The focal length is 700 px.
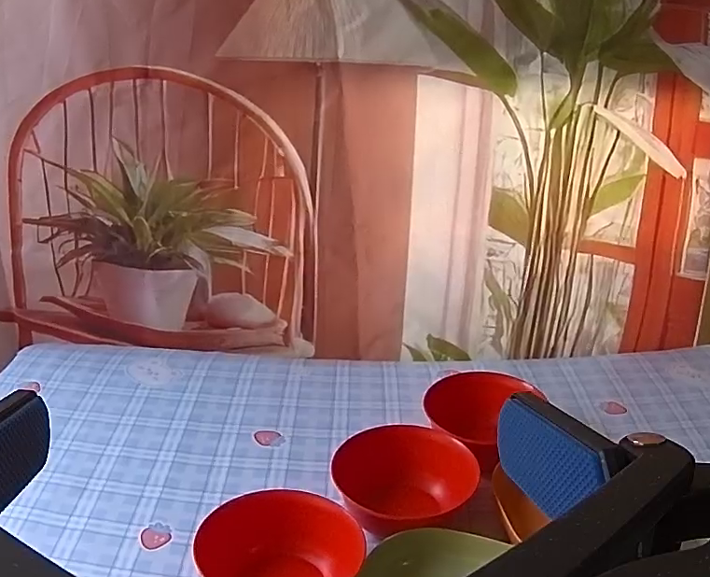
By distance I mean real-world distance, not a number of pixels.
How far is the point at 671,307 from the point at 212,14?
2.040 feet

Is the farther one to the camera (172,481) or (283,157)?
(283,157)

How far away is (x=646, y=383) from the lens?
2.326 feet

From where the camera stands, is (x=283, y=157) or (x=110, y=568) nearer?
(x=110, y=568)

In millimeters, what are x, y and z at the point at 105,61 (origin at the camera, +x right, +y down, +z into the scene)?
(-276, -252, 724)

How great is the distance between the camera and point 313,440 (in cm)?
62.2

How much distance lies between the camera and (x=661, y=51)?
675 mm

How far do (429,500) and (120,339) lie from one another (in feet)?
1.639

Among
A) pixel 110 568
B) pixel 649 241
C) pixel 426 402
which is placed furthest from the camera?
pixel 649 241

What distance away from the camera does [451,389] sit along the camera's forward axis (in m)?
0.638

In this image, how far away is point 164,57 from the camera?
0.719m

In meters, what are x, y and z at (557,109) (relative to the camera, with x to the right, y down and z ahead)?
(0.218, -0.184, 0.711)

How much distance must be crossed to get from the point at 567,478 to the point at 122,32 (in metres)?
0.731

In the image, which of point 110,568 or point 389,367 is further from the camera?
point 389,367

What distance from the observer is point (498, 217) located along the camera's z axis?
769 mm

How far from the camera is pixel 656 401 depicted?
67.7 centimetres

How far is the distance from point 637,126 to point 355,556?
0.531 meters

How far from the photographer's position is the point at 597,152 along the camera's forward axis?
72.3 centimetres

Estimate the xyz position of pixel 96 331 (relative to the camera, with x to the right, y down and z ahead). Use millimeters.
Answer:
(-334, 61, 875)

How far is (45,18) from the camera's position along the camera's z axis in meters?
0.704

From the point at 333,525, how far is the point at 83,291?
532 mm

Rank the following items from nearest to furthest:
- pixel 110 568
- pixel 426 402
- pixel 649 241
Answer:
pixel 110 568 → pixel 426 402 → pixel 649 241

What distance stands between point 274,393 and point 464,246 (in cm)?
27.1
